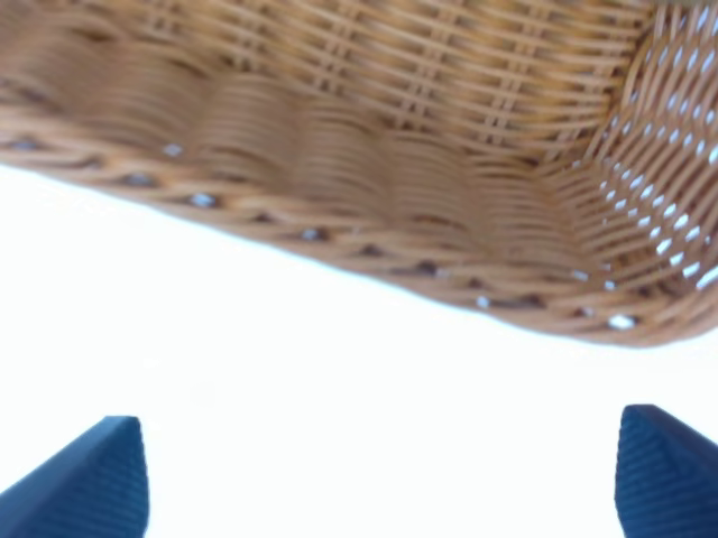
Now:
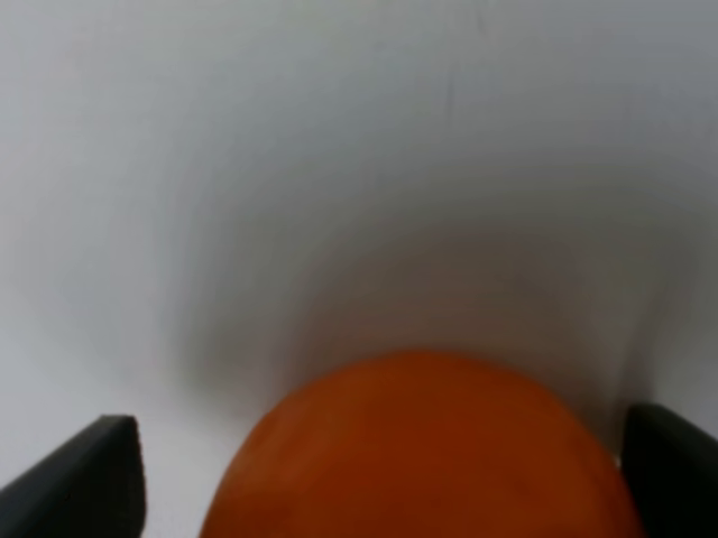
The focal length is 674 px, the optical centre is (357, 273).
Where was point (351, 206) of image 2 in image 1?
out of view
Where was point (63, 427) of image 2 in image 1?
out of view
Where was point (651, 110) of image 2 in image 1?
out of view
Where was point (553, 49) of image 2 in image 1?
out of view
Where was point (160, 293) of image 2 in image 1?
out of view
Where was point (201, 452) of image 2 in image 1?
out of view
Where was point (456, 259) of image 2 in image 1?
out of view
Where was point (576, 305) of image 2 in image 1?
out of view
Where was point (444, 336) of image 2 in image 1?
out of view
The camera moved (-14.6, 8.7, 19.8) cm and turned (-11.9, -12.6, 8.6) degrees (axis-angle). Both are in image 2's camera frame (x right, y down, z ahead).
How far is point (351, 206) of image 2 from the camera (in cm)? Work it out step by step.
Match in image 1: out of view, so can't triangulate
Depth ≈ 11.3 cm
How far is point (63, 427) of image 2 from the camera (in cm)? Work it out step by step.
Match in image 1: out of view, so can't triangulate
Depth ≈ 14.1 cm
